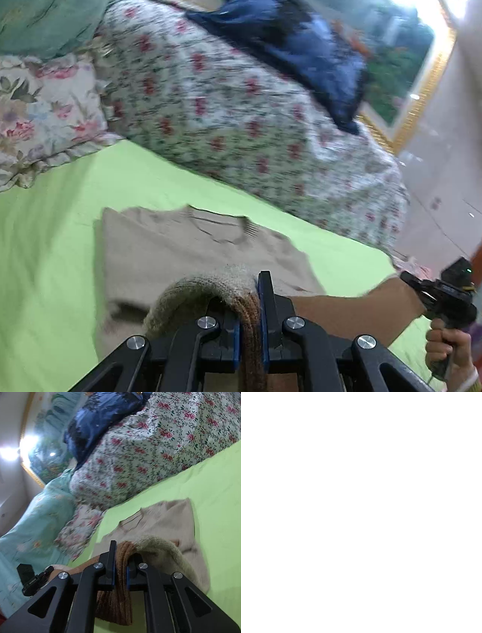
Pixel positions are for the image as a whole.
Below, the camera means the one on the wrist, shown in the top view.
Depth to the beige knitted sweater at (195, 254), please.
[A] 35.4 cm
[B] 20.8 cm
[A]
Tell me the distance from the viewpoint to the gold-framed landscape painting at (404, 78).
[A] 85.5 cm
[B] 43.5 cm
[A]
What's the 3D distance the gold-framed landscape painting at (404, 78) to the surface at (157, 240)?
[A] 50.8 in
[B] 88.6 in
[A]
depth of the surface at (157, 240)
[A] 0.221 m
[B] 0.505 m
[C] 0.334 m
[C]
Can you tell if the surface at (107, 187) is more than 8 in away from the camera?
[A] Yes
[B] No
[A]
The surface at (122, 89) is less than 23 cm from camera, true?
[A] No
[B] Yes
[A]
